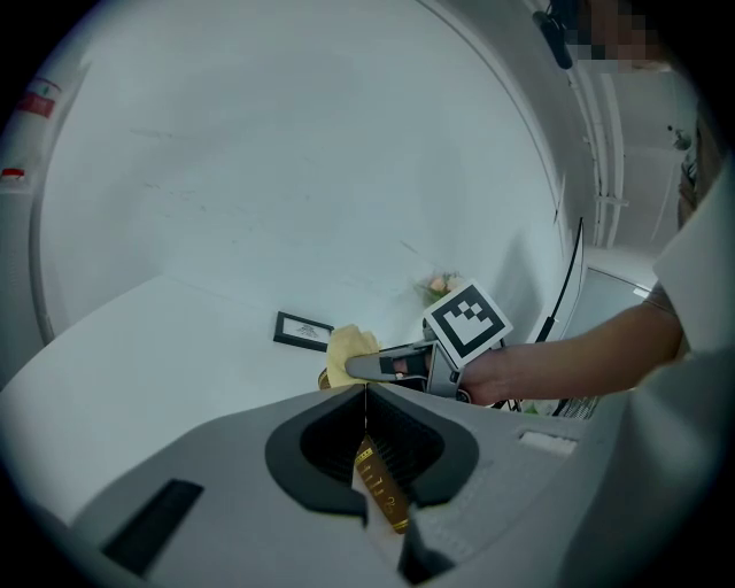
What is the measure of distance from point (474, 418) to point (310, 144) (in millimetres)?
504

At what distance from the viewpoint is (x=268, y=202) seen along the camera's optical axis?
327 mm

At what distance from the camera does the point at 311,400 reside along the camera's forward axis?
0.078m

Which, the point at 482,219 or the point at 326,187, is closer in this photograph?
the point at 326,187

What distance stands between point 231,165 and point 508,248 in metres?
1.125

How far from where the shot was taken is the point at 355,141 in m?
0.348

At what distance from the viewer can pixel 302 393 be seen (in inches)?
9.31

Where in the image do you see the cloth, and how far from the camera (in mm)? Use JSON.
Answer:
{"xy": [348, 349], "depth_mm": 226}

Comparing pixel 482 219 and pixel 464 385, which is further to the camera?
pixel 482 219

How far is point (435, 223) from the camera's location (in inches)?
20.19

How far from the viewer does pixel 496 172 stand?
0.557 meters

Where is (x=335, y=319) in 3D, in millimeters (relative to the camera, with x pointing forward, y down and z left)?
(484, 75, 90)

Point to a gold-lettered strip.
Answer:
(378, 488)

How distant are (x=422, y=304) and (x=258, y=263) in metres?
0.516

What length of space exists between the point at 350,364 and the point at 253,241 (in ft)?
1.112

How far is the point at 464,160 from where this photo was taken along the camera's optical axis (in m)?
0.479

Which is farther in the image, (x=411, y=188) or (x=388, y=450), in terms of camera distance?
(x=411, y=188)

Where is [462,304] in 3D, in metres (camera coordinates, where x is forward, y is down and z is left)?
(0.153, 0.011, -0.090)

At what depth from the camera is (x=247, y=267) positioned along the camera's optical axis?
0.352 meters
